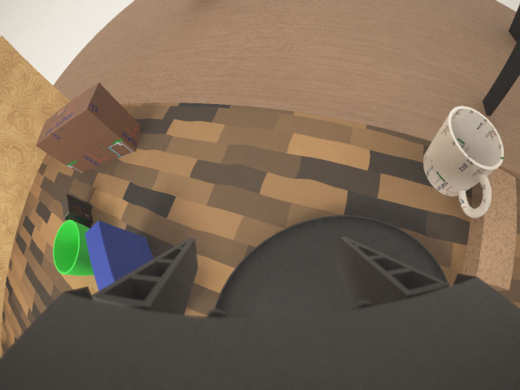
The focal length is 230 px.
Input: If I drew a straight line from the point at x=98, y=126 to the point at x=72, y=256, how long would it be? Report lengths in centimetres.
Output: 20.9 centimetres.
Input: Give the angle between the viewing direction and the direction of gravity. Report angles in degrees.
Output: 24 deg.
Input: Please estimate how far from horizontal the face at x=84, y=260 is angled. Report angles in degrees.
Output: 87 deg.
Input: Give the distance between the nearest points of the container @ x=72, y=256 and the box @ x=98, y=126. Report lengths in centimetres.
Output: 12.4 centimetres.
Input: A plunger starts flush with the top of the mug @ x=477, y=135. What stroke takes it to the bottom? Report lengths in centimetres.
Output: 6.8 centimetres.
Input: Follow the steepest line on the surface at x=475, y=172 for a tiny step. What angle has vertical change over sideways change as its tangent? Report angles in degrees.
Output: 89 deg.
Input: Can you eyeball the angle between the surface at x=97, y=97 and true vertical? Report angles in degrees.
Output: 1 deg.
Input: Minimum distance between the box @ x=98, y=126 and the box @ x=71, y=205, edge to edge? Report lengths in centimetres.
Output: 7.6 centimetres.
